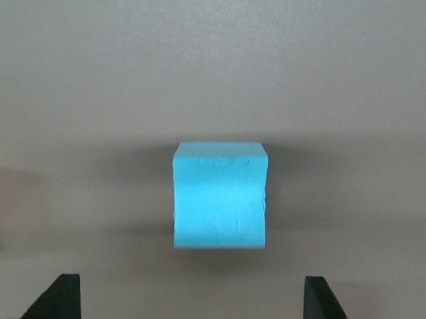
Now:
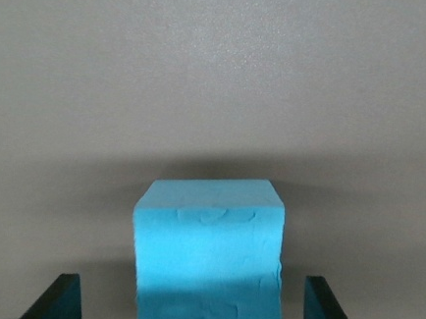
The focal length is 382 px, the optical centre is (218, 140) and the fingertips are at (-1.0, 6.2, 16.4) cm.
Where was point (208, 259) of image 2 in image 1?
[219, 189]
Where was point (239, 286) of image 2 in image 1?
[239, 207]
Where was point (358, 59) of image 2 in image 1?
[326, 58]
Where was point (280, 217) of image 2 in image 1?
[265, 163]
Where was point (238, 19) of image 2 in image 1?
[240, 29]
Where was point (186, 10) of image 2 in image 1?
[203, 22]
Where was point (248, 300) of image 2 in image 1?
[244, 216]
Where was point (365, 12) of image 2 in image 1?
[331, 25]
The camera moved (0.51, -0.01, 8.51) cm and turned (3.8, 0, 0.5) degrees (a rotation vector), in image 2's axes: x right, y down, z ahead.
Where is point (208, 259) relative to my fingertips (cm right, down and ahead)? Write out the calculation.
In image 1: (219, 189)
Lens distortion: small
Corrected for the turn = (219, 189) rotated by (-3.8, 0, -0.5) degrees = (220, 215)
Shift in y = 215 − 259 = -44 px
Pixels from centre = 215 − 140 = 75 px
Depth = (focal length × move down − pixels from centre × move ahead) / shift = (382 × (-0.01) − 75 × 8.51) / (-44) = (-3.82 − 638.25) / (-44) = -642.07 / (-44) = 14.6 cm
Right of the camera = (x − centre x) × depth / focal length = (208 − 218) × 14.6 / 382 = -0.4 cm
Down from the camera = (y − centre y) × depth / focal length = (259 − 140) × 14.6 / 382 = 4.5 cm
Offset = (right, down, depth) − fingertips = (-0.4, 4.5, 14.6) − (-1.0, 6.2, 16.4) = (0.6, -1.7, -1.8) cm
Is that point where the fingertips would close? no
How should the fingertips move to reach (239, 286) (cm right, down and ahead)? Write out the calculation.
In image 1: (239, 207)
Lens distortion: small
Corrected for the turn = (239, 207) rotated by (-3.8, 0, -0.5) degrees = (240, 233)
Shift in y = 233 − 286 = -53 px
Pixels from centre = 233 − 140 = 93 px
Depth = (focal length × move down − pixels from centre × move ahead) / shift = (382 × (-0.01) − 93 × 8.51) / (-53) = (-3.82 − 791.43) / (-53) = -795.25 / (-53) = 15.0 cm
Right of the camera = (x − centre x) × depth / focal length = (239 − 218) × 15.0 / 382 = 0.8 cm
Down from the camera = (y − centre y) × depth / focal length = (286 − 140) × 15.0 / 382 = 5.7 cm
Offset = (right, down, depth) − fingertips = (0.8, 5.7, 15.0) − (-1.0, 6.2, 16.4) = (1.8, -0.5, -1.4) cm
Is that point where the fingertips would close? yes
